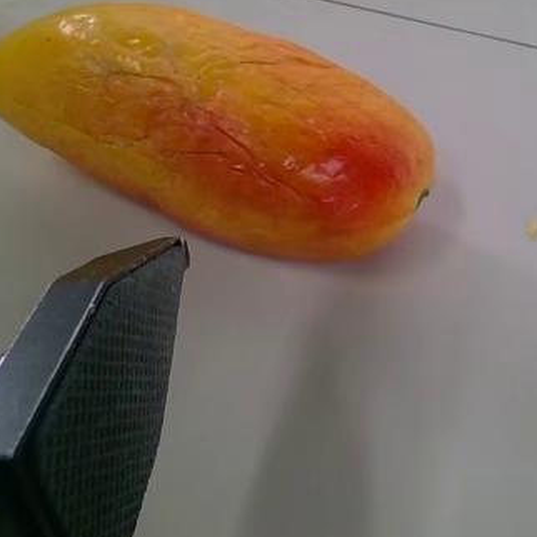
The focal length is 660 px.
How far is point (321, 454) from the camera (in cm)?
12.4
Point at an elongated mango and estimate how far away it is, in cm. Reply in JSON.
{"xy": [220, 124], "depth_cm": 14.1}
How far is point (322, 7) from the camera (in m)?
0.267
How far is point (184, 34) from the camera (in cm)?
15.8
